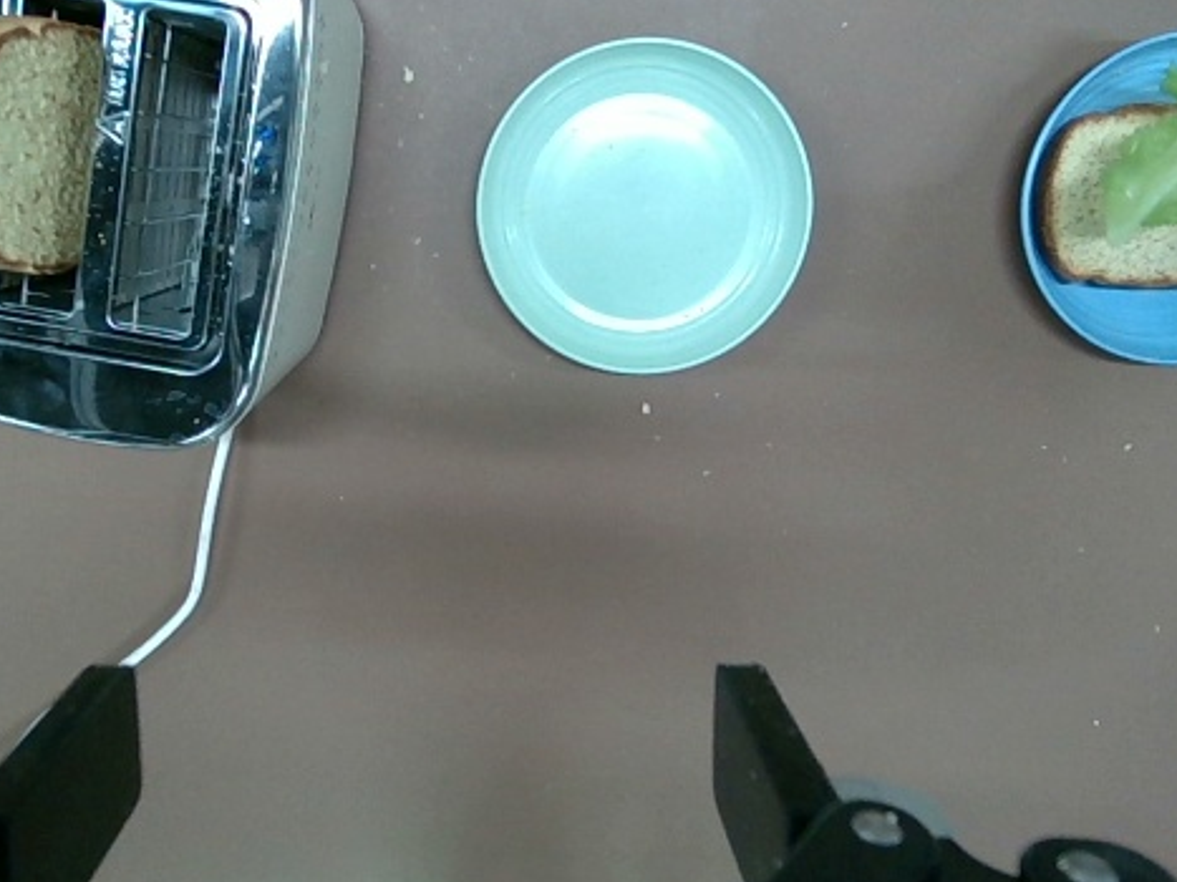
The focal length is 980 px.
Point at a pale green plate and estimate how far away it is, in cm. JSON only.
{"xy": [643, 185], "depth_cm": 59.4}
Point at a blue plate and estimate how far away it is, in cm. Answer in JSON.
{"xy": [1135, 323], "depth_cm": 60.1}
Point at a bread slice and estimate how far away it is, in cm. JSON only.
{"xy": [16, 89], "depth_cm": 38.7}
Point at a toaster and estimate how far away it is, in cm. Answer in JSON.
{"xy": [190, 306], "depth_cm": 43.7}
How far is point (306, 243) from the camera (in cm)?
48.2
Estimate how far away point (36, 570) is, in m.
0.64
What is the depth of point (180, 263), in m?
0.46
